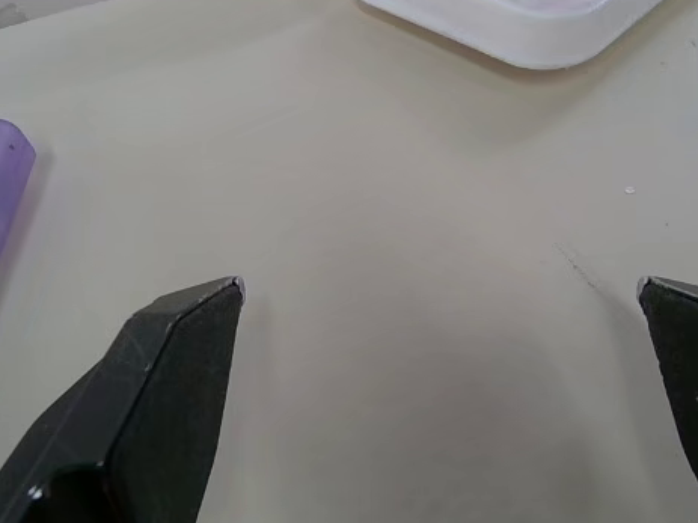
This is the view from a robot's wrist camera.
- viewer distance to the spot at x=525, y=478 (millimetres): 98
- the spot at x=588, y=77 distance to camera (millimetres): 158
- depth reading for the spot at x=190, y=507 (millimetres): 78
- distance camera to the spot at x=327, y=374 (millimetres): 115
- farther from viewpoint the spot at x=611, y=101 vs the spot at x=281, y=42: spot at x=281, y=42
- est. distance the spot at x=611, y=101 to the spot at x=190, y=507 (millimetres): 137
